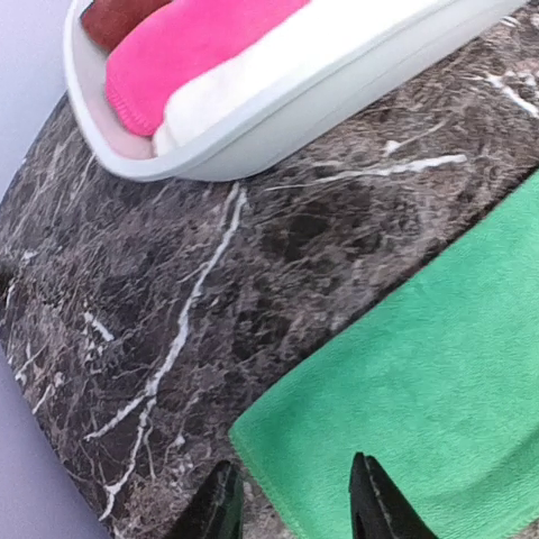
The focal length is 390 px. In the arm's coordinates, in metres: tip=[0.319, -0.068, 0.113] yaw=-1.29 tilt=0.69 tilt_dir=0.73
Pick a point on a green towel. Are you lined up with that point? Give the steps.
Green towel: pixel (498, 376)
Where the gripper would land, going straight down: (361, 413)
Error right in the picture ≈ 0.068 m
Error up in the picture ≈ 0.016 m
Picture right, in the arm's axes = (cos(yaw), sin(yaw)) = (cos(-1.29), sin(-1.29)) = (0.277, -0.961)
Picture up, in the arm's axes = (-sin(yaw), cos(yaw)) = (0.961, 0.277)
Move = error right × picture right + error up × picture up = 0.068 × (0.277, -0.961) + 0.016 × (0.961, 0.277) = (0.034, -0.061) m
New position = tip + move = (0.319, -0.068) + (0.034, -0.061) = (0.353, -0.129) m
Distance to move = √(0.034² + (-0.061)²) = 0.070 m
Lined up (within 0.02 m)? 0.070 ≥ 0.02, so no
